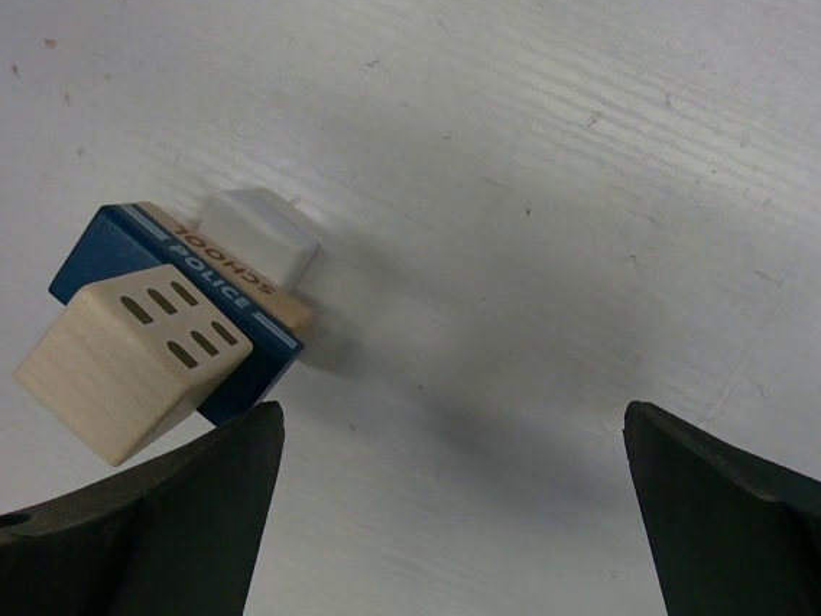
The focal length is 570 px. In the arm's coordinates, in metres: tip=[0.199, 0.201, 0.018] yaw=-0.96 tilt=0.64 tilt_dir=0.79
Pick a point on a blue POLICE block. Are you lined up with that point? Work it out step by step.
Blue POLICE block: at (237, 307)
Going straight down, the gripper lands at: (472, 366)
Error right in the picture ≈ -0.054 m
Error up in the picture ≈ 0.026 m
Picture right, in the arm's axes = (cos(yaw), sin(yaw)) = (cos(-0.96), sin(-0.96)) = (0.574, -0.819)
Picture up, in the arm's axes = (-sin(yaw), cos(yaw)) = (0.819, 0.574)
Move = error right × picture right + error up × picture up = -0.054 × (0.574, -0.819) + 0.026 × (0.819, 0.574) = (-0.010, 0.059) m
Goal = tip + move = (0.199, 0.201) + (-0.010, 0.059) = (0.189, 0.260) m
Distance to move = √((-0.010)² + 0.059²) = 0.060 m
Lined up (within 0.02 m)? 0.060 ≥ 0.02, so no
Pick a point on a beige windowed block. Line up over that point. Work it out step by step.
Beige windowed block: at (133, 353)
Going straight down, the gripper lands at: (472, 366)
Error right in the picture ≈ -0.059 m
Error up in the picture ≈ 0.023 m
Picture right, in the arm's axes = (cos(yaw), sin(yaw)) = (cos(-0.96), sin(-0.96)) = (0.574, -0.819)
Picture up, in the arm's axes = (-sin(yaw), cos(yaw)) = (0.819, 0.574)
Move = error right × picture right + error up × picture up = -0.059 × (0.574, -0.819) + 0.023 × (0.819, 0.574) = (-0.015, 0.062) m
Goal = tip + move = (0.199, 0.201) + (-0.015, 0.062) = (0.184, 0.263) m
Distance to move = √((-0.015)² + 0.062²) = 0.064 m
Already lined up (within 0.02 m)? 0.064 ≥ 0.02, so no
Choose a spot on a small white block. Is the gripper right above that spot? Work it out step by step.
Small white block: at (262, 234)
Going straight down, the gripper lands at: (472, 366)
Error right in the picture ≈ -0.060 m
Error up in the picture ≈ 0.042 m
Picture right, in the arm's axes = (cos(yaw), sin(yaw)) = (cos(-0.96), sin(-0.96)) = (0.574, -0.819)
Picture up, in the arm's axes = (-sin(yaw), cos(yaw)) = (0.819, 0.574)
Move = error right × picture right + error up × picture up = -0.060 × (0.574, -0.819) + 0.042 × (0.819, 0.574) = (0.000, 0.073) m
Goal = tip + move = (0.199, 0.201) + (0.000, 0.073) = (0.199, 0.274) m
Distance to move = √(0.000² + 0.073²) = 0.073 m
Lined up (within 0.02 m)? 0.073 ≥ 0.02, so no
